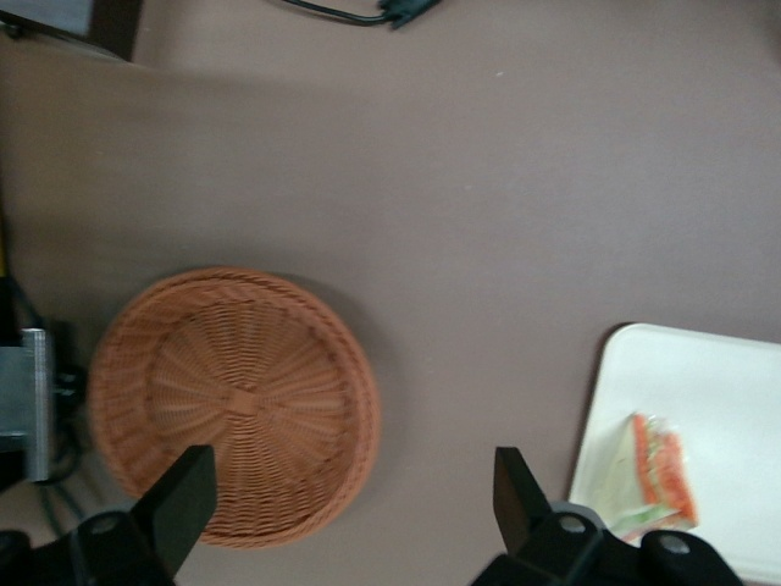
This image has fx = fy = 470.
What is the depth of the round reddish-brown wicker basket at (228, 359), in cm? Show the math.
True size ≈ 28.9 cm
Opposite edges: (112, 324), (361, 485)
Size in the image = √((361 − 112)² + (485 − 324)²) = 297 px
Depth = focal length × true size / size in the image = 470 × 28.9 / 297 = 45.7 cm
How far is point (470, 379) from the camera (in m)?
0.510
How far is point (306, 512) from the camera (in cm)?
49.0
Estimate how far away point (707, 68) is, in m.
0.454
